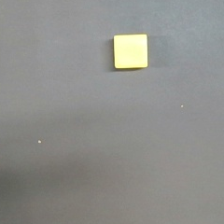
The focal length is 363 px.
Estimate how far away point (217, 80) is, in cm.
59.1
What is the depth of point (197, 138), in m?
0.605
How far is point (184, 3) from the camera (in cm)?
57.5
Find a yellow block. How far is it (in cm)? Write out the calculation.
Location: (131, 51)
Opposite edges: (129, 33), (130, 69)
Size in pixels = sqrt((130 - 129)**2 + (69 - 33)**2) = 36 px
Actual size ~ 5.3 cm
Distance = focal length * actual size / size in pixels = 363 * 5.3 / 36 = 53.4 cm
